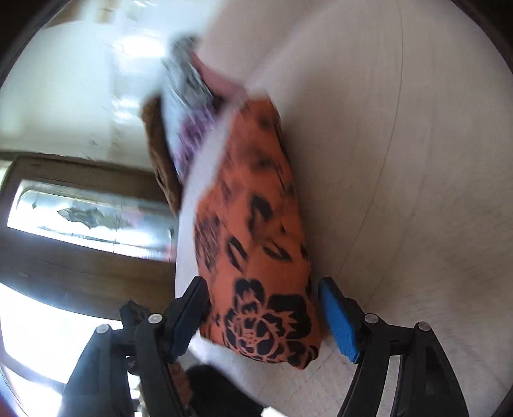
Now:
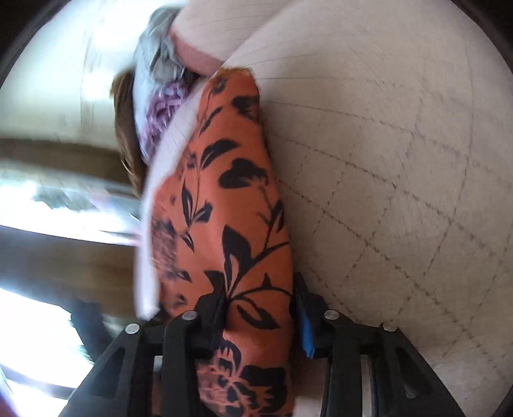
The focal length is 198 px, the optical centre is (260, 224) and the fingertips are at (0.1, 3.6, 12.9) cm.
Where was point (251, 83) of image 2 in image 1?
[270, 105]
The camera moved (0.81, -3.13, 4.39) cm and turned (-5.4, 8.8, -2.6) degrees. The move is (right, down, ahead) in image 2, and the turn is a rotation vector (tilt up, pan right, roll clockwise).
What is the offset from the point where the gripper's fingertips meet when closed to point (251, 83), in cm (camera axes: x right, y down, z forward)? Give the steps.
Same point in image 1: (270, 105)
Lens distortion: too large to triangulate
Estimated depth: about 14.4 cm
Right of the camera: about -0.8 cm
Down from the camera: about -12.6 cm
Offset = (right, down, depth) - fingertips = (-0.8, -12.6, 14.4) - (0.1, 3.6, 12.9) = (-0.9, -16.2, 1.5) cm
Between the fingers? no
